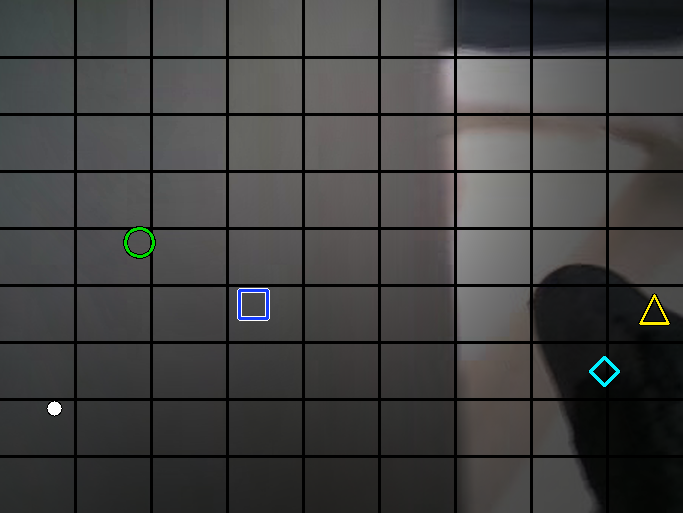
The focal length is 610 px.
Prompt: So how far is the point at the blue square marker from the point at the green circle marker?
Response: 1.1 cm

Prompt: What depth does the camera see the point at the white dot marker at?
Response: 4.5 cm

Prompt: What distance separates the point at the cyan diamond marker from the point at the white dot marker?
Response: 5.4 cm

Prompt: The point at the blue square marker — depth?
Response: 4.7 cm

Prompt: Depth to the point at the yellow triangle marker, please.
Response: 8.0 cm

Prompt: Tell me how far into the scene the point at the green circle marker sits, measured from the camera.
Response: 4.0 cm

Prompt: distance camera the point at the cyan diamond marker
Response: 6.6 cm

